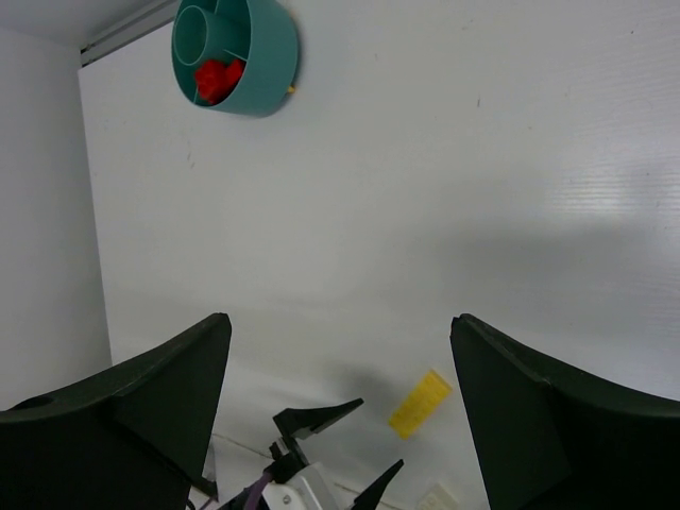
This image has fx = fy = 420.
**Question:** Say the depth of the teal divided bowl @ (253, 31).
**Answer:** 444mm.

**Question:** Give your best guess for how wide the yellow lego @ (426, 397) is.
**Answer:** 31mm.

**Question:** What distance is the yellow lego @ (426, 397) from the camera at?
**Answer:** 483mm.

